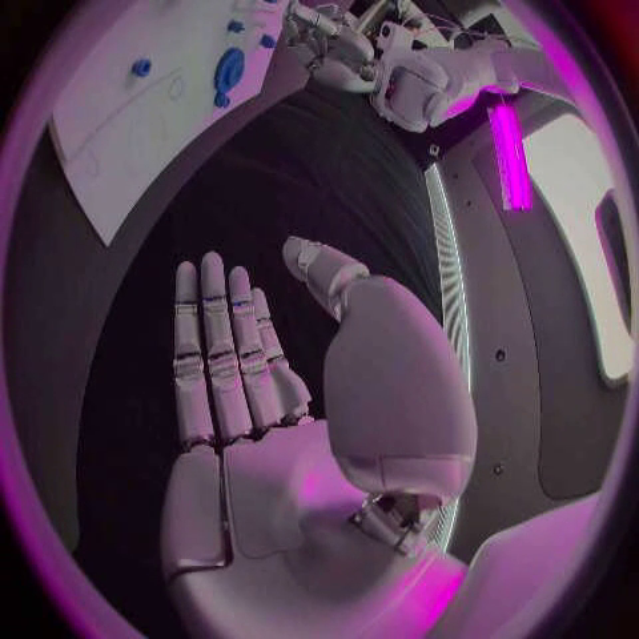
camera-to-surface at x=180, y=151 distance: 0.17 m
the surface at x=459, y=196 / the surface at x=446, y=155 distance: 0.87 m
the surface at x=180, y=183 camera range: 0.22 m
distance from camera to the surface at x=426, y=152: 2.06 m
